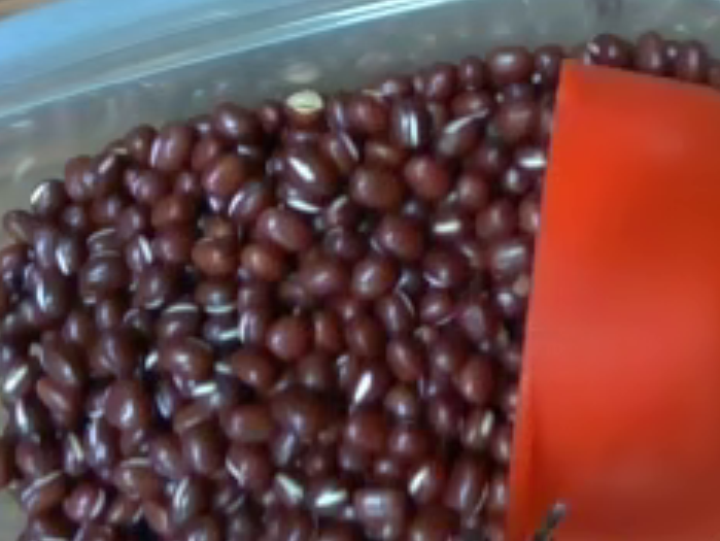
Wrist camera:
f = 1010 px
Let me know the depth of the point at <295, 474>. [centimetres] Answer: 15.8 cm
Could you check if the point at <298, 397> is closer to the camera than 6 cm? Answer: no
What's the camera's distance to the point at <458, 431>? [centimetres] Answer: 15.1 cm
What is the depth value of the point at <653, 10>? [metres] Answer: 0.167 m
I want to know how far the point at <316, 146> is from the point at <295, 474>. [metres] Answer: 0.051 m
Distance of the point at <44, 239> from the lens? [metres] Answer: 0.172 m
